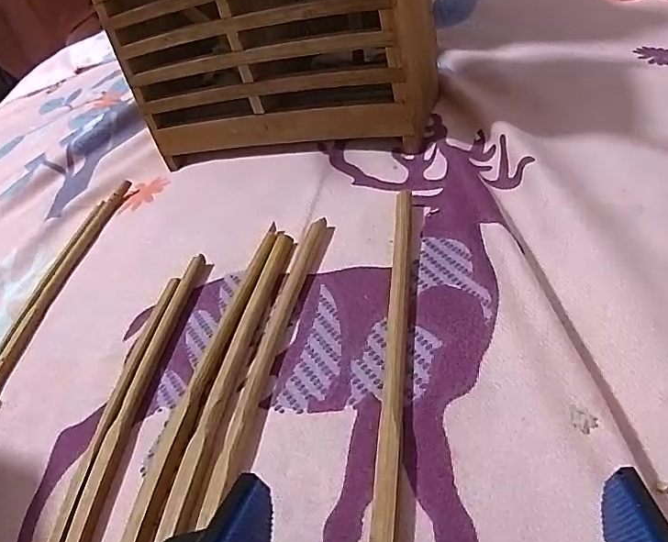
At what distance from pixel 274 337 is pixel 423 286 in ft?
0.17

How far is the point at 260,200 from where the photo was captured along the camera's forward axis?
0.810 ft

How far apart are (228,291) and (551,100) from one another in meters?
0.17

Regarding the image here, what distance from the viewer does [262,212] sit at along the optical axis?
240mm

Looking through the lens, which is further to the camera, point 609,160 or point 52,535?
point 609,160

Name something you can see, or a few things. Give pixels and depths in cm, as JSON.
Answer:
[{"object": "slatted wooden utensil holder", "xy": [262, 21], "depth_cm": 22.3}, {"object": "single chopstick", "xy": [386, 481], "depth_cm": 13.8}]

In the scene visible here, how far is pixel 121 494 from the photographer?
0.532ft

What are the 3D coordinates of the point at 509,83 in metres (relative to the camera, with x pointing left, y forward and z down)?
(-0.083, 0.258, -0.094)

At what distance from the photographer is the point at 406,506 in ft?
0.44

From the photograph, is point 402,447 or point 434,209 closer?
point 402,447

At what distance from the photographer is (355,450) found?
14.9 cm

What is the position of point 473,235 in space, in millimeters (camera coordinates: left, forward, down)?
(-48, 192, -13)

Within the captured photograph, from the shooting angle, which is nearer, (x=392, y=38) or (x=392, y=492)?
(x=392, y=492)

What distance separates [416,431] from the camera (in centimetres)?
14.7

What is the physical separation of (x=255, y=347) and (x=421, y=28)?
157mm

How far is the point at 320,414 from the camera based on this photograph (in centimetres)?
16.1

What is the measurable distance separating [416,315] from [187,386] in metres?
0.08

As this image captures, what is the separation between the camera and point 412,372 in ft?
0.53
